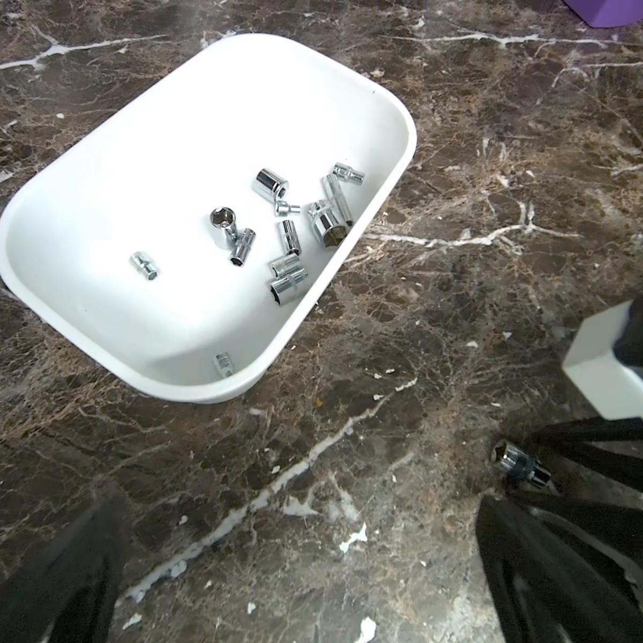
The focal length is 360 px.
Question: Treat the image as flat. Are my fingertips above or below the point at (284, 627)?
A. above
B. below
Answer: A. above

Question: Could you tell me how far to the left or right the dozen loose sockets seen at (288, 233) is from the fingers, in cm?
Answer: 1.4 centimeters left

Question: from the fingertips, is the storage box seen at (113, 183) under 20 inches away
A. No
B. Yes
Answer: B. Yes

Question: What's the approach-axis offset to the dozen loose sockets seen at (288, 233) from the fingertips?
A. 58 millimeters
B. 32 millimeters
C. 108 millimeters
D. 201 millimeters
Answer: D. 201 millimeters

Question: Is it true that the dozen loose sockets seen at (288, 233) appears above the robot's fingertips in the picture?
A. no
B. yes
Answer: B. yes

